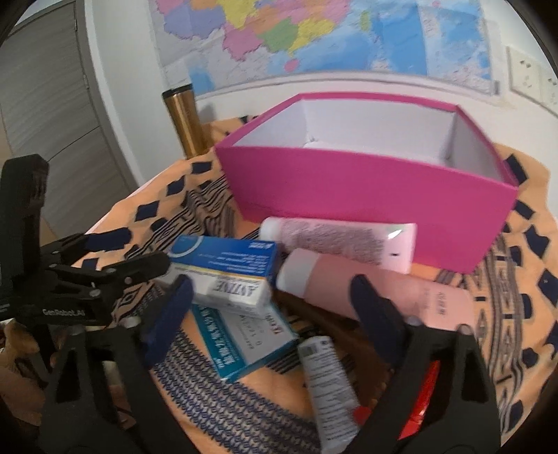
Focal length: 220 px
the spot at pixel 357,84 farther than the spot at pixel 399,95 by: 6.7 centimetres
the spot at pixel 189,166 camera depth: 48.0 centimetres
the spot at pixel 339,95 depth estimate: 31.6 centimetres
